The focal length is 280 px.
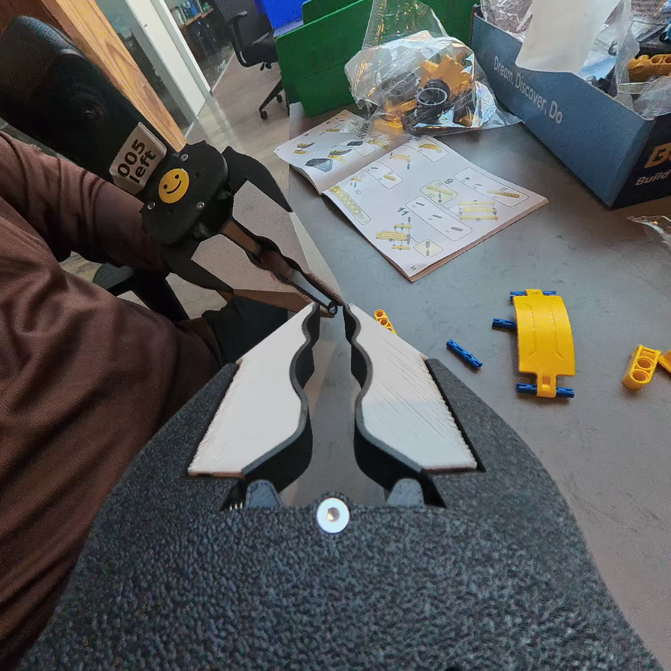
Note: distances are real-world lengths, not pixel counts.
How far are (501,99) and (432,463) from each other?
1.345 ft

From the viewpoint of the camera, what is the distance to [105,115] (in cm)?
14.6

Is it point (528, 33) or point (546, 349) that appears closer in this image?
point (546, 349)

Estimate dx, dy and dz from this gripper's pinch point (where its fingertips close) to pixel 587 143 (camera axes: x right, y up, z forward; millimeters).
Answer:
(183, 125, 51)

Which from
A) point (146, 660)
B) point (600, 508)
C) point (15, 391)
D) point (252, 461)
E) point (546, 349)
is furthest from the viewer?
point (15, 391)

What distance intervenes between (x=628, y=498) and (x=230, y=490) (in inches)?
6.39

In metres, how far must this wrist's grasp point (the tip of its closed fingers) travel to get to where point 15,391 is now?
0.21

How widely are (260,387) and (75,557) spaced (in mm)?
227

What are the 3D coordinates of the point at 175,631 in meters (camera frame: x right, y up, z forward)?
(-0.022, -0.041, 0.039)

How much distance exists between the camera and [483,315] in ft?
0.61

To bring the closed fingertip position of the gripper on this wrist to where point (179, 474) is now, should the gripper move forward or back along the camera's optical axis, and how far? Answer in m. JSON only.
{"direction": "back", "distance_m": 0.091}

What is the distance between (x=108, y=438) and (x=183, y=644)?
0.23 m

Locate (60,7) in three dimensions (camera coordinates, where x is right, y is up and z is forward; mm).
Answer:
(-510, 610, 523)

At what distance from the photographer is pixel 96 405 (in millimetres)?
213

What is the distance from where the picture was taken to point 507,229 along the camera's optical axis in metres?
0.22

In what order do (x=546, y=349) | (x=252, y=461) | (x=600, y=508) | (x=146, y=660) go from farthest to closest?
(x=546, y=349)
(x=600, y=508)
(x=252, y=461)
(x=146, y=660)

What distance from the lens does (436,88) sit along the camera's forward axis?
0.30 meters

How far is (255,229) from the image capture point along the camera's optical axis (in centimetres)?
17.3

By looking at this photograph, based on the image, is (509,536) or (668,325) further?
(668,325)

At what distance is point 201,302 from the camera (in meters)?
1.46

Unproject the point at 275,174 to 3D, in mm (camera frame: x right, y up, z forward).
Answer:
(-433, 1158, 2021)

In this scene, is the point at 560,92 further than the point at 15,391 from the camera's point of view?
Yes

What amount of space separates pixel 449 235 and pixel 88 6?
0.94 meters

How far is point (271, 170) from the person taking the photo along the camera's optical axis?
2.08 metres

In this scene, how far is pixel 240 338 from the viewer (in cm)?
37.3

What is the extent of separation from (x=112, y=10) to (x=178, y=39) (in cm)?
86.1

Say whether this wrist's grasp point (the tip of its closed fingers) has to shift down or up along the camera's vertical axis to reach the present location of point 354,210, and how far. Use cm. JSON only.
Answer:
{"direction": "up", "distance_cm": 11.1}
